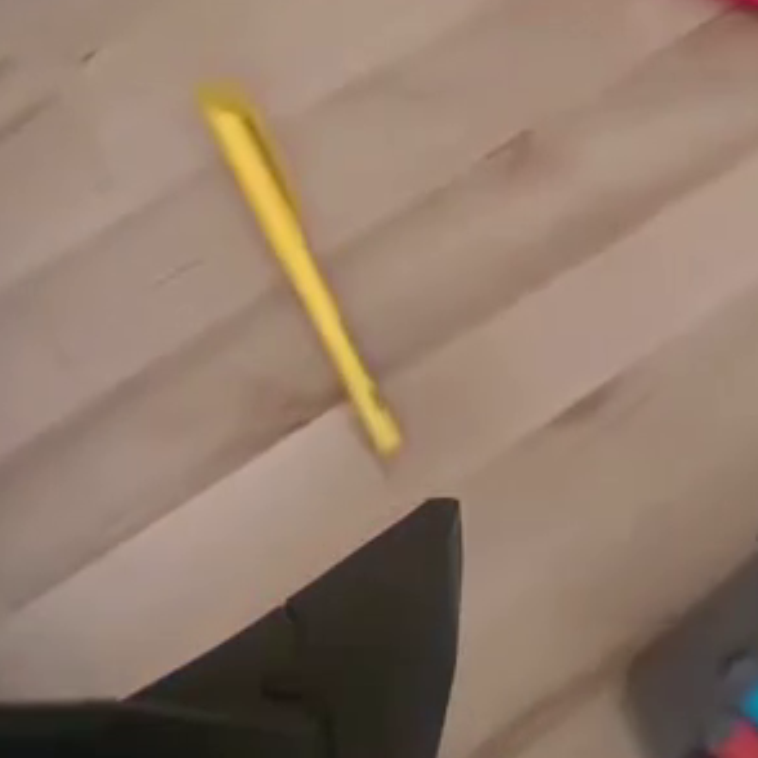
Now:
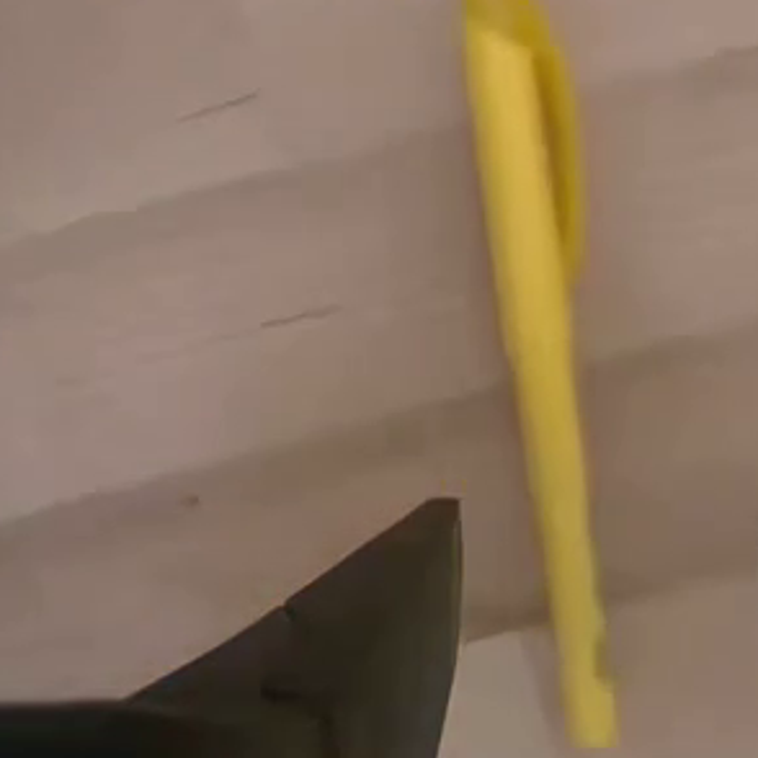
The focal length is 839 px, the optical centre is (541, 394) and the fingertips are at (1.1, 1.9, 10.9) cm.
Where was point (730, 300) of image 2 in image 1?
[385, 202]
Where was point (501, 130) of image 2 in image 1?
[236, 153]
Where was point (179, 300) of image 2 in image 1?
[105, 286]
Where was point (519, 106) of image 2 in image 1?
[244, 145]
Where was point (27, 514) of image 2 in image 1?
[65, 414]
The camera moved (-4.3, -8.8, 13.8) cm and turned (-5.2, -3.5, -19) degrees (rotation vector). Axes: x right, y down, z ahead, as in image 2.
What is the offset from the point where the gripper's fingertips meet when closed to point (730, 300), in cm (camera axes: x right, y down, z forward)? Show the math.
Same point in image 1: (385, 202)
Lens distortion: small
Without the rotation = (385, 202) rotated by (5.2, 3.5, 19) degrees = (518, 90)
Shift in x = 518 − 730 = -212 px
Pixels from centre = 518 − 541 = -23 px
Depth = (focal length × move right − pixels from centre × move ahead) / shift = (839 × (-4.3) − (-23) × 13.8) / (-212) = (-3607.7 − (-317.4)) / (-212) = -3290.3 / (-212) = 15.5 cm
Right of the camera = (x − centre x) × depth / focal length = (730 − 541) × 15.5 / 839 = 3.5 cm
Down from the camera = (y − centre y) × depth / focal length = (300 − 394) × 15.5 / 839 = -1.7 cm
Offset = (right, down, depth) − fingertips = (3.5, -1.7, 15.5) − (1.1, 1.9, 10.9) = (2.4, -3.6, 4.6) cm
Would closing now pinch that exact spot? no
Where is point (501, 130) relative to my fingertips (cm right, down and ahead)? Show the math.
Same point in image 1: (236, 153)
Lens distortion: small
Without the rotation = (236, 153) rotated by (5.2, 3.5, 19) degrees = (391, -6)
Shift in y = -6 − 130 = -136 px
Pixels from centre = -6 − 394 = -400 px
Depth = (focal length × move down − pixels from centre × move ahead) / shift = (839 × (-8.8) − (-400) × 13.8) / (-136) = (-7383.2 − (-5520)) / (-136) = -1863.2 / (-136) = 13.7 cm
Right of the camera = (x − centre x) × depth / focal length = (501 − 541) × 13.7 / 839 = -0.7 cm
Down from the camera = (y − centre y) × depth / focal length = (130 − 394) × 13.7 / 839 = -4.3 cm
Offset = (right, down, depth) − fingertips = (-0.7, -4.3, 13.7) − (1.1, 1.9, 10.9) = (-1.8, -6.2, 2.8) cm
Would closing now pinch that exact spot? no
